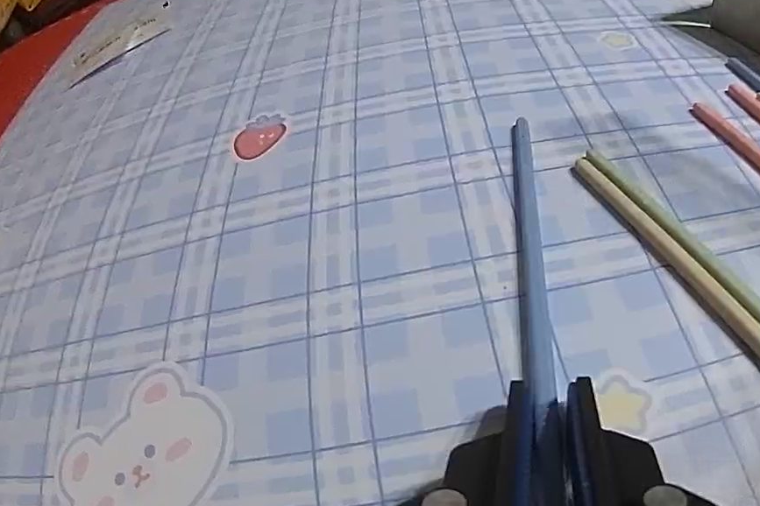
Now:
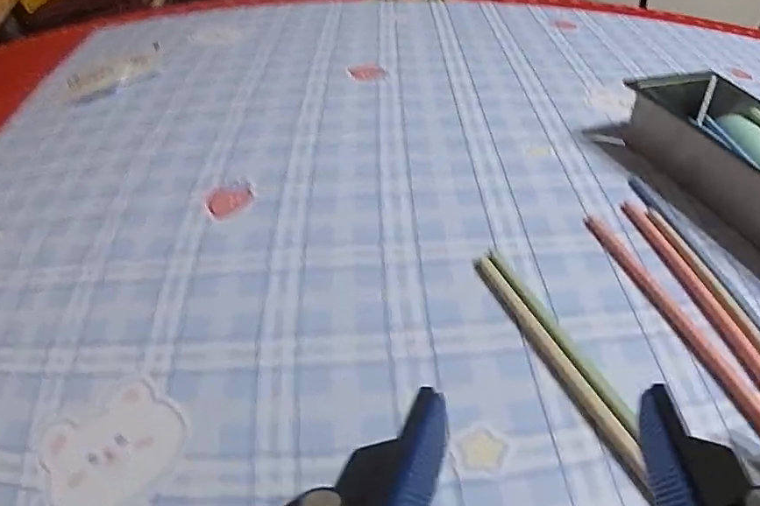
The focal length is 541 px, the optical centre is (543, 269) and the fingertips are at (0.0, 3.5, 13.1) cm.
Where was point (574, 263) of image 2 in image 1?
[688, 159]
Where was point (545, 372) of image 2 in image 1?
[682, 293]
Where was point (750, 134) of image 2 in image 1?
out of view
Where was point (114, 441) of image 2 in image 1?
[143, 454]
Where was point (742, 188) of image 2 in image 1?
out of view
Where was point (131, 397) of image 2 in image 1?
[156, 394]
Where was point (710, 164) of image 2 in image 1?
out of view
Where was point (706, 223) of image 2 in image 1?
out of view
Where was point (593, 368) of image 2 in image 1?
[740, 282]
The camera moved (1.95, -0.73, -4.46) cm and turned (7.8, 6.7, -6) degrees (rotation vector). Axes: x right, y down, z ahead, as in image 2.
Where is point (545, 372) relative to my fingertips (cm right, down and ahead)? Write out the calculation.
Match in image 1: (682, 293)
Lens distortion: small
Corrected for the turn = (682, 293) rotated by (-7.8, -6.7, 6) degrees = (611, 377)
Shift in x = 611 - 545 = 66 px
Pixels from centre = 611 - 543 = 68 px
Depth = (focal length * move right - pixels from centre * move ahead) / shift = (541 * 1.95 - 68 * (-4.46)) / 66 = (1054.95 - (-303.28)) / 66 = 1358.23 / 66 = 20.6 cm
Right of the camera = (x - centre x) * depth / focal length = (545 - 543) * 20.6 / 541 = 0.1 cm
Down from the camera = (y - centre y) * depth / focal length = (372 - 269) * 20.6 / 541 = 3.9 cm
Offset = (right, down, depth) - fingertips = (0.1, 3.9, 20.6) - (0.0, 3.5, 13.1) = (0.1, 0.4, 7.5) cm
Is that point where the fingertips would close? no
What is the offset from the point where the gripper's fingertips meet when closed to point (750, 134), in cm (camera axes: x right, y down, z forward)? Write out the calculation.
Match in image 1: out of view, so can't triangulate
Depth by eye ≈ 32.4 cm
Right of the camera ≈ 13.4 cm
Down from the camera ≈ -8.7 cm
Offset = (right, down, depth) - fingertips = (13.4, -8.7, 32.4) - (0.0, 3.5, 13.1) = (13.4, -12.2, 19.3) cm
Is that point where the fingertips would close? no
